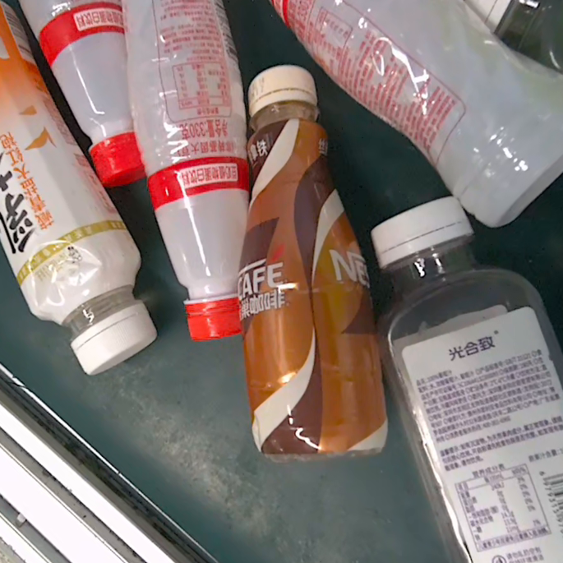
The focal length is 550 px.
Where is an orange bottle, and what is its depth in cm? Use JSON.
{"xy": [315, 374], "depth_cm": 21.8}
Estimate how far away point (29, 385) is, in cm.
31.9
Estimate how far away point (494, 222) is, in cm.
21.5
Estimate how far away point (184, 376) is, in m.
0.295
